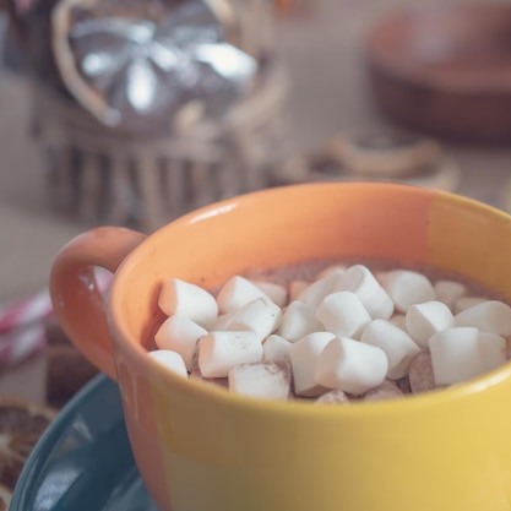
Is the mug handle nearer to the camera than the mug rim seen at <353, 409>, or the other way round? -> mug rim
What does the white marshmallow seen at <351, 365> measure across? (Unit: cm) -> 1.2
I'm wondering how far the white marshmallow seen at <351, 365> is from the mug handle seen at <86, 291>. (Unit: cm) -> 8.3
